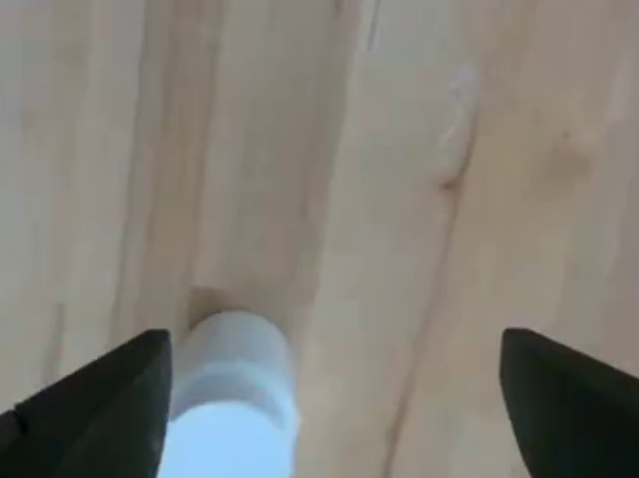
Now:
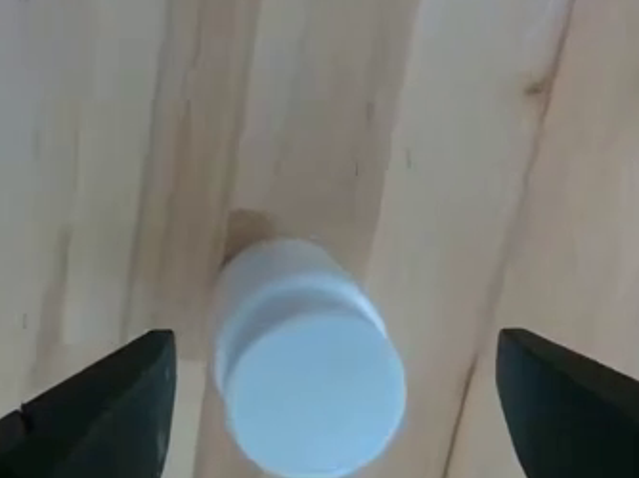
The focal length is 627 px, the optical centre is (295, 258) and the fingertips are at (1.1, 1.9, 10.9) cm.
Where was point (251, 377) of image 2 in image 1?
[177, 445]
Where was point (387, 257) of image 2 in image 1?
[323, 325]
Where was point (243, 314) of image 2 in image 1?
[191, 378]
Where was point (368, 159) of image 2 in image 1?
[305, 247]
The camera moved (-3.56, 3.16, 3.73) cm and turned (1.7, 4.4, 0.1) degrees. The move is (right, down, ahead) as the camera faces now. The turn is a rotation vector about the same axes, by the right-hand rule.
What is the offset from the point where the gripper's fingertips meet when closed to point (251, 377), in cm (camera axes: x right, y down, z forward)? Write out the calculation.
Match in image 1: (177, 445)
Lens distortion: small
Without the rotation = (177, 445) rotated by (-1.7, -4.4, -0.1) degrees = (125, 469)
Disparity in x = 125 - 251 = -126 px
Pixels from centre = 125 - 295 = -170 px
Depth = (focal length * move right - pixels from centre * move ahead) / disparity = (627 * (-3.56) - (-170) * 3.73) / (-126) = (-2232.12 - (-634.1)) / (-126) = -1598.02 / (-126) = 12.7 cm
Right of the camera = (x - centre x) * depth / focal length = (251 - 295) * 12.7 / 627 = -0.9 cm
Down from the camera = (y - centre y) * depth / focal length = (377 - 258) * 12.7 / 627 = 2.4 cm
Offset = (right, down, depth) - fingertips = (-0.9, 2.4, 12.7) - (1.1, 1.9, 10.9) = (-2.0, 0.5, 1.8) cm
Between the fingers? maybe
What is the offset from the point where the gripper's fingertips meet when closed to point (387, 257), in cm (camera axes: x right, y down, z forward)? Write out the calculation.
Match in image 1: (323, 325)
Lens distortion: small
Without the rotation = (323, 325) rotated by (-1.7, -4.4, -0.1) degrees = (275, 344)
Disparity in x = 275 - 387 = -112 px
Pixels from centre = 275 - 295 = -20 px
Depth = (focal length * move right - pixels from centre * move ahead) / disparity = (627 * (-3.56) - (-20) * 3.73) / (-112) = (-2232.12 - (-74.6)) / (-112) = -2157.52 / (-112) = 19.3 cm
Right of the camera = (x - centre x) * depth / focal length = (387 - 295) * 19.3 / 627 = 2.8 cm
Down from the camera = (y - centre y) * depth / focal length = (257 - 258) * 19.3 / 627 = 0.0 cm
Offset = (right, down, depth) - fingertips = (2.8, 0.0, 19.3) - (1.1, 1.9, 10.9) = (1.7, -1.9, 8.4) cm
Between the fingers? no
